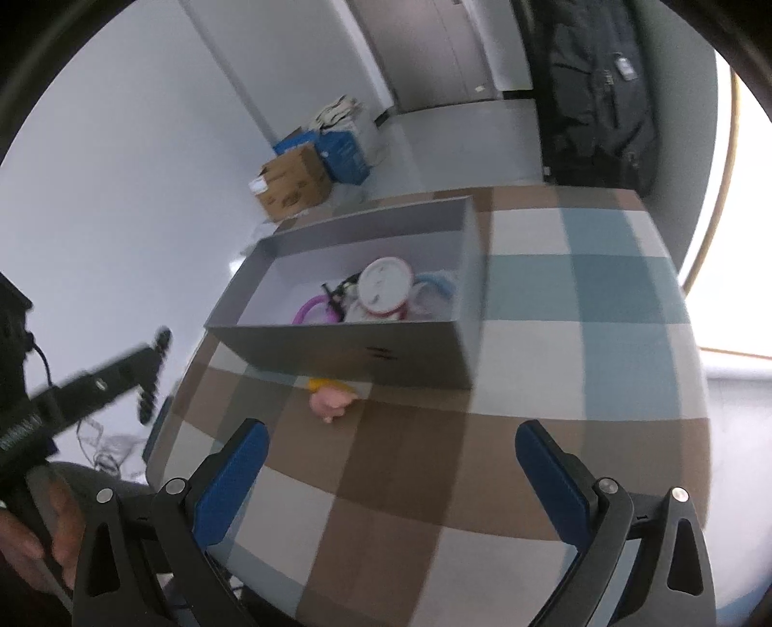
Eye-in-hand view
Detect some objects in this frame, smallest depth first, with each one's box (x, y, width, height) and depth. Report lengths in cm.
pink toy: [309, 385, 49, 39], 16.4 cm
white round lid container: [358, 257, 56, 59], 20.0 cm
gray box: [206, 197, 280, 192], 23.2 cm
purple ring: [291, 295, 50, 30], 23.9 cm
brown cardboard box: [249, 143, 83, 79], 98.5 cm
blue box: [274, 131, 96, 54], 117.5 cm

